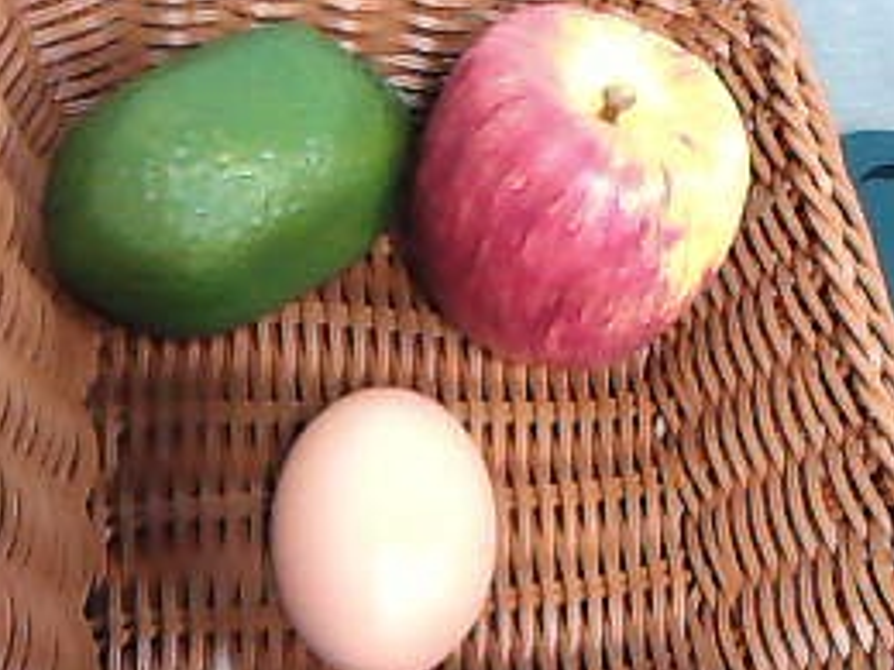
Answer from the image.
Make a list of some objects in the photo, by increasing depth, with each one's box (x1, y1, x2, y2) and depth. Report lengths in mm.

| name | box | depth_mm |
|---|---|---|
| green avocado | [45, 24, 409, 337] | 302 |
| red apple | [409, 7, 750, 368] | 310 |

